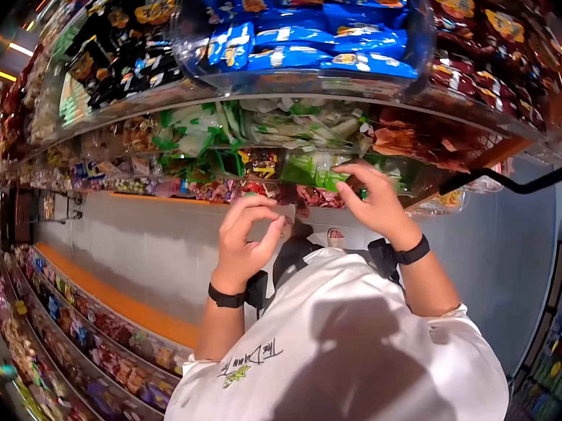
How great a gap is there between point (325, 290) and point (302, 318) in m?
0.066

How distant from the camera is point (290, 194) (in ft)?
3.171

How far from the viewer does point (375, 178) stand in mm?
302

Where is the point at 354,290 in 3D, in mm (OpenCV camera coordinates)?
(115, 127, 322)

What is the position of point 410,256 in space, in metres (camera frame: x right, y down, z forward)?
(0.208, 0.075, 0.309)

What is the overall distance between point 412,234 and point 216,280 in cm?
31.9

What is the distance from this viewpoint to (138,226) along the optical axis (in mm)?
1800

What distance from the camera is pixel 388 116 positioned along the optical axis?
13.46 inches

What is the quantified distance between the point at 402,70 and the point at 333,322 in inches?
12.39

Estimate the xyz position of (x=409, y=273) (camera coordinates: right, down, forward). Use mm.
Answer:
(214, 106, 317)

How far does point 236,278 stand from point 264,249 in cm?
6.2

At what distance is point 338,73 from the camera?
0.178 metres

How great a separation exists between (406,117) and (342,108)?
0.388 ft

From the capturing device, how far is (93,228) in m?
1.943

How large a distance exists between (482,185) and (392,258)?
0.478m

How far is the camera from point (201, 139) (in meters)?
0.483

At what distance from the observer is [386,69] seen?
165 millimetres

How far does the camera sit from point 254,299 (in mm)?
371
